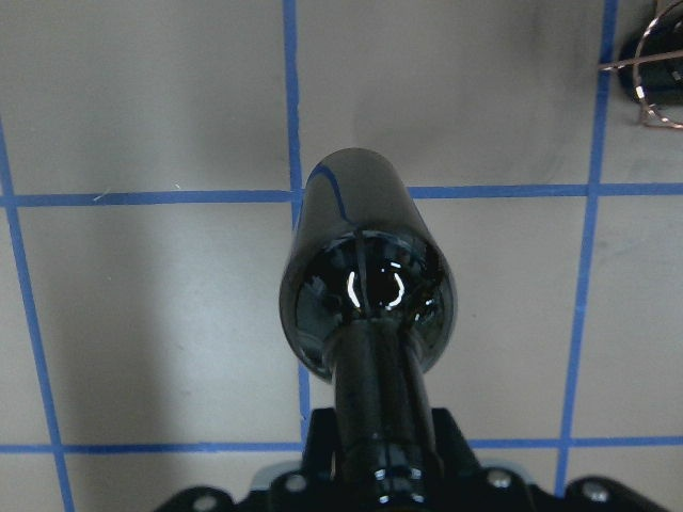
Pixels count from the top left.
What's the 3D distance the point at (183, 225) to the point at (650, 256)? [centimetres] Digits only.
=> 40.0
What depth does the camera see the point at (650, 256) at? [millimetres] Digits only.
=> 421
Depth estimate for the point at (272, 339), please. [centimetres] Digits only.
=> 44.3
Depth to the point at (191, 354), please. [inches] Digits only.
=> 17.6
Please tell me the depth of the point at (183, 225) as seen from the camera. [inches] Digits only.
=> 16.4
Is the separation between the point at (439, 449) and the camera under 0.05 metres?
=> no
